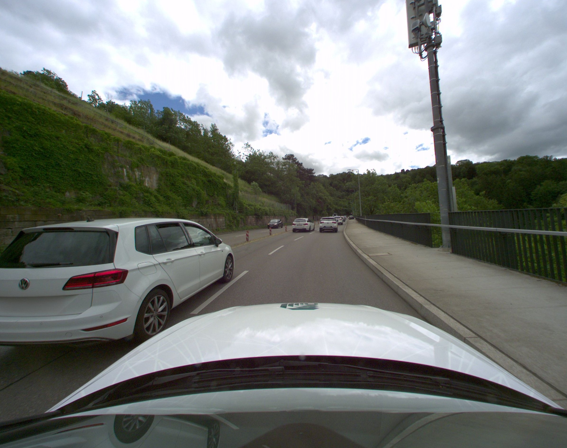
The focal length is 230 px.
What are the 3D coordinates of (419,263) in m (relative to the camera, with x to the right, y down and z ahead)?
(3.62, 1.03, 5.94)

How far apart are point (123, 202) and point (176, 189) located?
654 cm

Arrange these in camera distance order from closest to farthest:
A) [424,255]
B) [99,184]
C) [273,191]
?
[424,255] < [99,184] < [273,191]

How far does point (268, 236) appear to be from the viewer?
62.0 ft

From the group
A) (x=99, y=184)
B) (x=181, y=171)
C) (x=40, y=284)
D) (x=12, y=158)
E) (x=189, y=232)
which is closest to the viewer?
(x=40, y=284)

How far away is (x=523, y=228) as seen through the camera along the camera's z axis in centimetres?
423

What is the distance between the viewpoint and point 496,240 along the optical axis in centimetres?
518

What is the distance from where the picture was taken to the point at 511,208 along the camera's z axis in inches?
184

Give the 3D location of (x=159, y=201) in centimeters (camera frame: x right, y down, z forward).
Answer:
(-972, -178, 1862)

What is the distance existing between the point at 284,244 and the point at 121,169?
1267cm

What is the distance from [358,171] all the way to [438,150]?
37.3 metres

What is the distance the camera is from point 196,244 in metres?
4.38

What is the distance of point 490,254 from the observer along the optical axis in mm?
5387

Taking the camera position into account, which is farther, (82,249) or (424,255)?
(424,255)

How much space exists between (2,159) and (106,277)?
44.3 ft

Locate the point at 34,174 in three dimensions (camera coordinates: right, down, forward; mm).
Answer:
(-11934, -2366, 11642)

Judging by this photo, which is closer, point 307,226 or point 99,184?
point 99,184

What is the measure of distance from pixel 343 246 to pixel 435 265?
5923 mm

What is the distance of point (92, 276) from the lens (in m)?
2.29

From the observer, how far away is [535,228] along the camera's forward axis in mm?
4198

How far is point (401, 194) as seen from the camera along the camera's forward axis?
4409 cm

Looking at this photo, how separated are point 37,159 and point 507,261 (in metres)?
18.8
